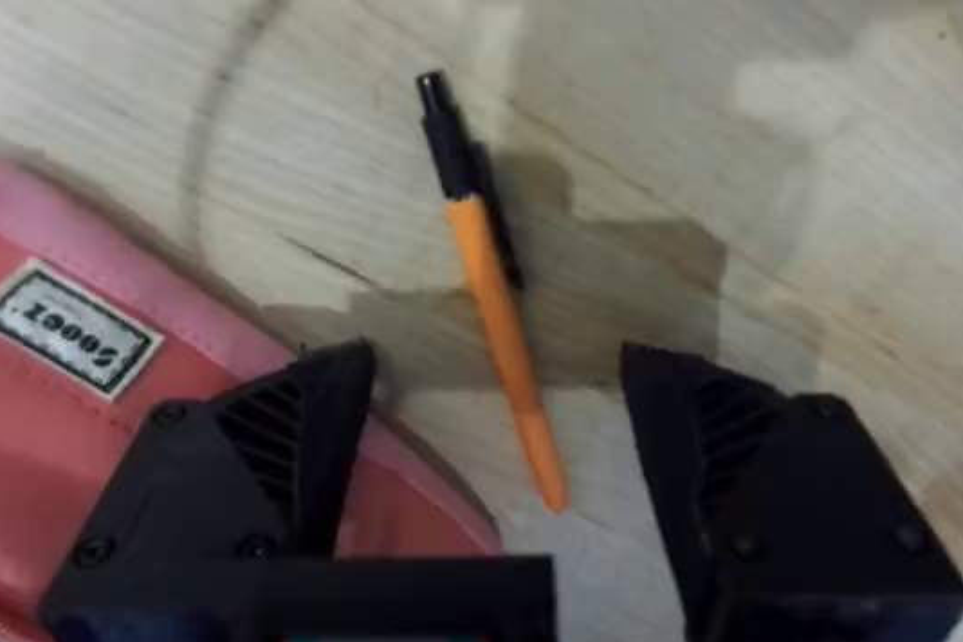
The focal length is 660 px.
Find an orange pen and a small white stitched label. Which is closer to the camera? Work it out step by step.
Orange pen: at (489, 293), depth ~ 18.8 cm
Small white stitched label: at (64, 325), depth ~ 16.0 cm
Compare the depths: 16.0 < 18.8
Closer to the camera: small white stitched label
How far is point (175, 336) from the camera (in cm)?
18.9
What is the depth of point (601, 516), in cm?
23.3
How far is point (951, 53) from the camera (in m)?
0.17
